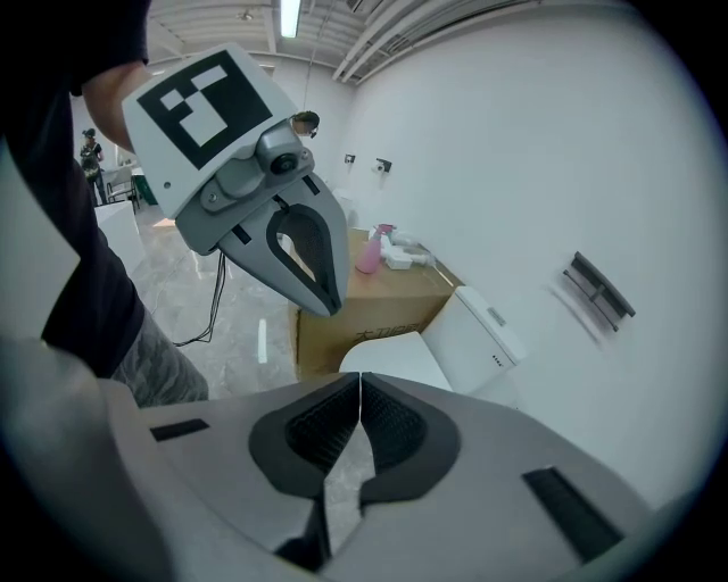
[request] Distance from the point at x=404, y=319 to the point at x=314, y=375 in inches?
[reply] approximately 22.1 inches
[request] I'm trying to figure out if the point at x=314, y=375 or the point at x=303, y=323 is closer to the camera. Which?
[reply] the point at x=303, y=323
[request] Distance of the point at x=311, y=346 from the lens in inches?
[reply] approximately 25.6 inches
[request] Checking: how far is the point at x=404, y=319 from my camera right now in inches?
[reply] approximately 29.0 inches
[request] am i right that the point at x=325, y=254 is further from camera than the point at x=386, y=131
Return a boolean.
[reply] false
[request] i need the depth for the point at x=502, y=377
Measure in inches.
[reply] approximately 25.2 inches
